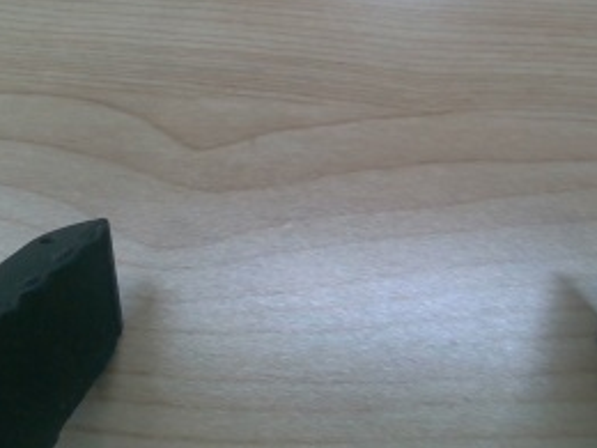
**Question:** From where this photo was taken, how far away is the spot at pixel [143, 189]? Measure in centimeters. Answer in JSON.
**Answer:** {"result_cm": 10.3}

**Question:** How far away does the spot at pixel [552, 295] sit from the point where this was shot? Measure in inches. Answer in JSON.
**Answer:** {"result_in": 3.6}

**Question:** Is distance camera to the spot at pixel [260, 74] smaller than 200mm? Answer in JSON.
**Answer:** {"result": true}

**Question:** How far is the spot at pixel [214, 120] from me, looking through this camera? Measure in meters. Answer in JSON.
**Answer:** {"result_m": 0.110}

